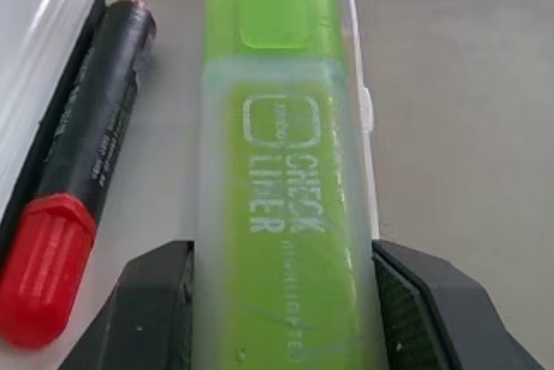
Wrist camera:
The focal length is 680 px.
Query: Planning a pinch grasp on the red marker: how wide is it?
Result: 1.7 cm
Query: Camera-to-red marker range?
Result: 14.9 cm
